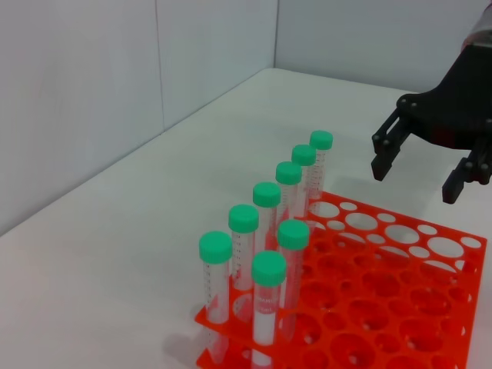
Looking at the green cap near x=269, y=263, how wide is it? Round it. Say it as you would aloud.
Two centimetres.
